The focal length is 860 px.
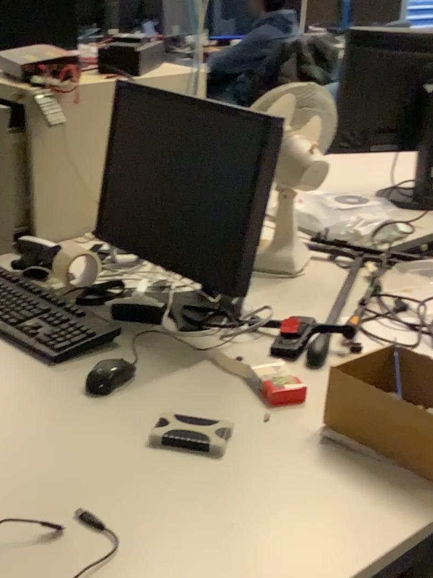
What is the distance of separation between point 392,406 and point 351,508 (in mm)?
179

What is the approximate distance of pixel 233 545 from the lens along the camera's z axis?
1.11 m

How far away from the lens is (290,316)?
1.77 meters

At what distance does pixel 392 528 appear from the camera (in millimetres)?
1164

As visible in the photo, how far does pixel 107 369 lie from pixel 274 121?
2.32 ft

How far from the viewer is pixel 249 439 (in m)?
1.36

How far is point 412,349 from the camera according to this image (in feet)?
5.59

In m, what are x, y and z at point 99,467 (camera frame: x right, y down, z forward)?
(-0.17, 0.27, 1.26)

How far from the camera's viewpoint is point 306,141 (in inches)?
81.4

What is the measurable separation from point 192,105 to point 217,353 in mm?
488

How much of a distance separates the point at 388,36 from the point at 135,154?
1.18m

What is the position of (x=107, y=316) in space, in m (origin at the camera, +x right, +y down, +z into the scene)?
(-0.22, 0.06, 1.76)

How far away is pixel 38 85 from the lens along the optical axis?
2.17 m

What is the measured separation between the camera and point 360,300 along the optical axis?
1.96 meters

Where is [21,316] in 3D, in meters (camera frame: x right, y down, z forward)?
(-0.39, 0.06, 1.71)

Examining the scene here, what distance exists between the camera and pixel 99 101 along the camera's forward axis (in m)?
2.14
